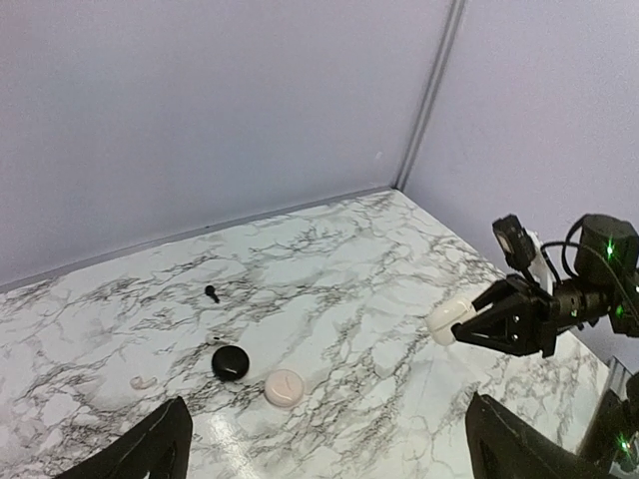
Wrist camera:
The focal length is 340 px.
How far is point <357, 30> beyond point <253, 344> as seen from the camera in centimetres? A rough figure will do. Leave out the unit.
11
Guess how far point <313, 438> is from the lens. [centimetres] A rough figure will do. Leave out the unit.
36
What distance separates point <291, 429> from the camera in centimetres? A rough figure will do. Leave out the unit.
36
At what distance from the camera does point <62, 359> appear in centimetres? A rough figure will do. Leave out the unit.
34
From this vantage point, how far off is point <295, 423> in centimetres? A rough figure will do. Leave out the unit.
37
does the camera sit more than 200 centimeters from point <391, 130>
No.
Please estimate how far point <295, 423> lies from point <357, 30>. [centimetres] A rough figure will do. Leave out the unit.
67
